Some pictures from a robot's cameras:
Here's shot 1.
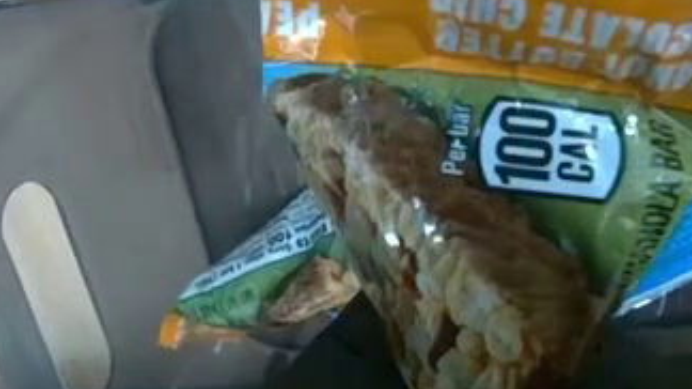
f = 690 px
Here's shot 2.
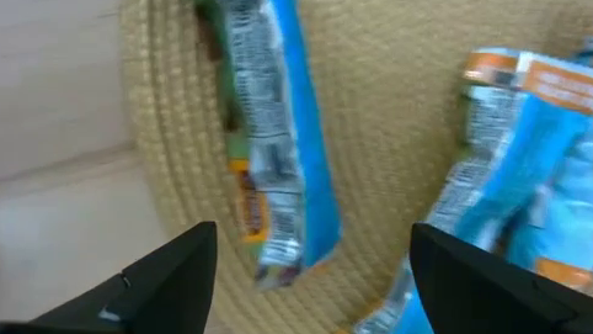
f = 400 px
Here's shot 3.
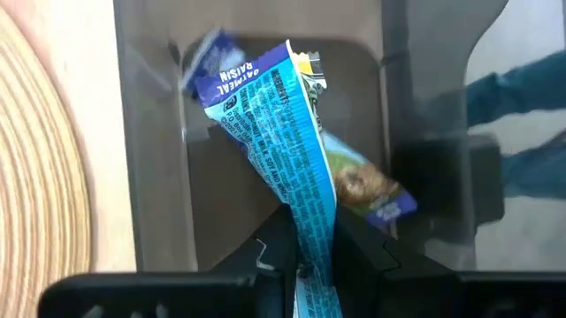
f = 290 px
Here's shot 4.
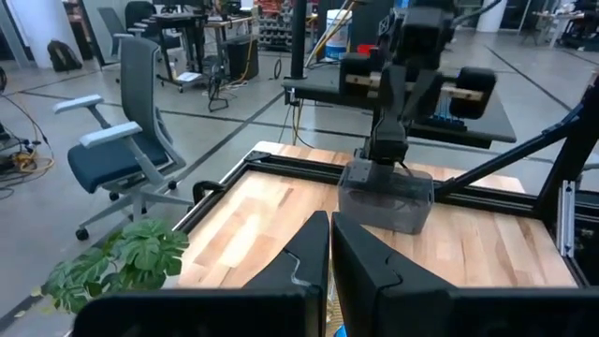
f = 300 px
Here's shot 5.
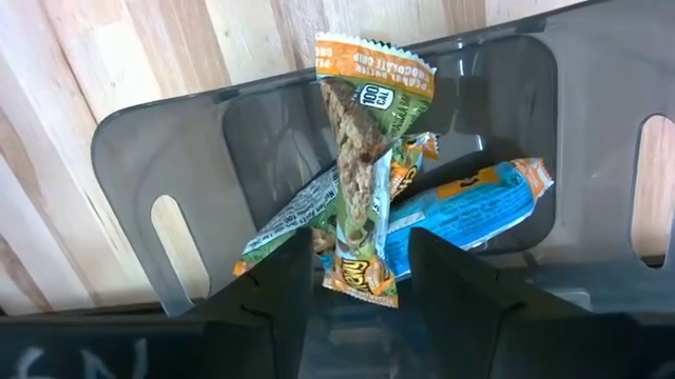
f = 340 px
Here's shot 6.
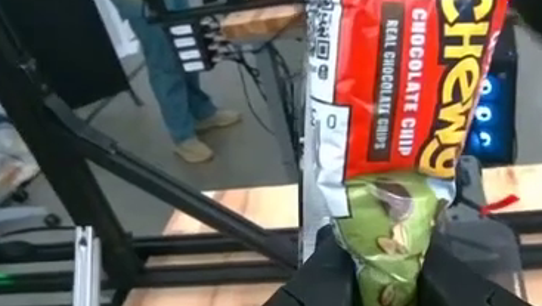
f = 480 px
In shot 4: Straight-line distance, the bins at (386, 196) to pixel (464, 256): eighteen centimetres.
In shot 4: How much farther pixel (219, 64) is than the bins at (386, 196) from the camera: three hundred eleven centimetres.
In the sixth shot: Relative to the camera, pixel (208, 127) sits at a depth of two hundred seventy centimetres.
